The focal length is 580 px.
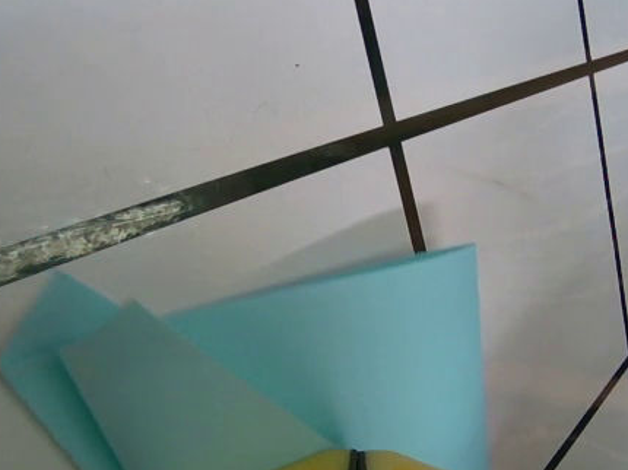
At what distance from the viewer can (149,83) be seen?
80mm

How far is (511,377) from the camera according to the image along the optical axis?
0.14 meters

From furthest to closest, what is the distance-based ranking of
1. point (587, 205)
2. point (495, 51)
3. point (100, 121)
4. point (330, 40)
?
point (587, 205) > point (495, 51) > point (330, 40) > point (100, 121)

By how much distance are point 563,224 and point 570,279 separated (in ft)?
0.06

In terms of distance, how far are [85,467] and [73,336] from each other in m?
0.02

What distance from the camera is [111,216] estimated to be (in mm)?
76

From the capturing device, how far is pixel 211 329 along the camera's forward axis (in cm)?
8.5

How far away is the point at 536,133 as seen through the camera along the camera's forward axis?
0.15 metres

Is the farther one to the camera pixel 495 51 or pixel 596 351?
pixel 596 351

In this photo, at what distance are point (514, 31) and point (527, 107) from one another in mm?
19

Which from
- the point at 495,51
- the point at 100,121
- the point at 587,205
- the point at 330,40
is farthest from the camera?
the point at 587,205

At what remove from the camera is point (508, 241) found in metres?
0.14

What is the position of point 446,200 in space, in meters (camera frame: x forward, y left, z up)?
(0.124, -0.029, 0.007)

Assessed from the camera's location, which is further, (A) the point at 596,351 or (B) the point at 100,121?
(A) the point at 596,351

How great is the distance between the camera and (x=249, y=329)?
3.52 inches

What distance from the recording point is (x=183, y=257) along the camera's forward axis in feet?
0.27

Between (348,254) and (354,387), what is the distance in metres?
0.02

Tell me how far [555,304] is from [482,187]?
48 mm

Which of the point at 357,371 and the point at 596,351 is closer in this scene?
the point at 357,371

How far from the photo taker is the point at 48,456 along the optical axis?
0.07 meters

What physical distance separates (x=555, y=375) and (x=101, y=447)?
0.13 metres

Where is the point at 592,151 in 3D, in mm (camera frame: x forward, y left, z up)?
(177, -87, 26)

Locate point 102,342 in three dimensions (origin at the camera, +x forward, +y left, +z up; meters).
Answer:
(0.074, 0.027, -0.014)
